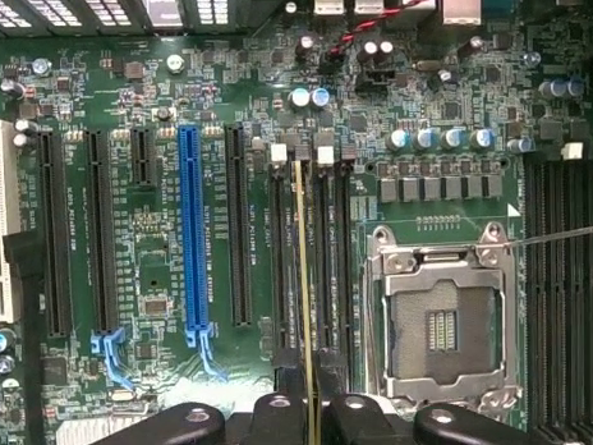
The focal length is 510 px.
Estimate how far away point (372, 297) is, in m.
0.241
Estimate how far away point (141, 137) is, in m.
0.223
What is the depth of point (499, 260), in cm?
24.3
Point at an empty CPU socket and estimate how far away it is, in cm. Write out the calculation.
Position in the image: (438, 325)
Edges: (385, 320), (515, 320)
Size in pixels = 515 − 385 = 130 px
True size ≈ 6.7 cm
Distance from the camera = focal length × true size / size in pixels = 510 × 6.7 / 130 = 26.3 cm
